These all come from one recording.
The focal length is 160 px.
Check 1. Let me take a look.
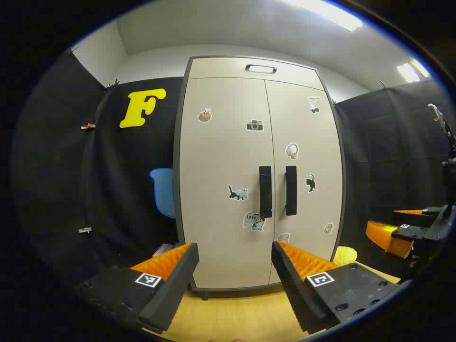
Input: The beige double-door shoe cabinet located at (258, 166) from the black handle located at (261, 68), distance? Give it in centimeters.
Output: 41.5 cm
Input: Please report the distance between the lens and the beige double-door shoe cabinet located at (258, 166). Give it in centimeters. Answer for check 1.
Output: 40.1 cm
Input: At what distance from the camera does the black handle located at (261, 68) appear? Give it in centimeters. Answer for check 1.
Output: 42.8 cm
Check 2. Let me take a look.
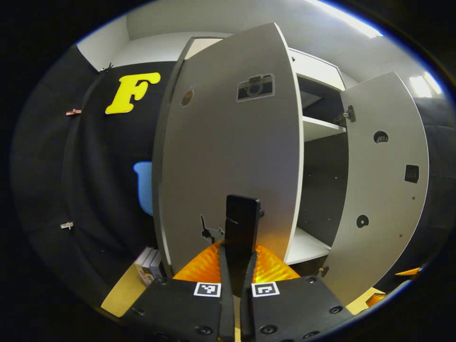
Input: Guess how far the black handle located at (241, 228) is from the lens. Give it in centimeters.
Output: 10.9 cm
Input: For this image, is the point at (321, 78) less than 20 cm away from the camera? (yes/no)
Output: no
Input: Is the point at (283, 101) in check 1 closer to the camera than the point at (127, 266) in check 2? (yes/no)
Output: yes
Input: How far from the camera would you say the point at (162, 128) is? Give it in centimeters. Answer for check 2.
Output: 26.5 cm
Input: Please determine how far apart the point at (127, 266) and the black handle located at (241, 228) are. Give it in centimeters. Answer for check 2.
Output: 105.9 cm
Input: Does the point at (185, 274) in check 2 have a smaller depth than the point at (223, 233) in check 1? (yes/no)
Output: yes
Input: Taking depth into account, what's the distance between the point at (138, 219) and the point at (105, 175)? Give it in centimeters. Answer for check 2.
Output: 31.3 cm
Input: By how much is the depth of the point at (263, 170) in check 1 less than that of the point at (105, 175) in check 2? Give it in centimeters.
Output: 24.2 cm
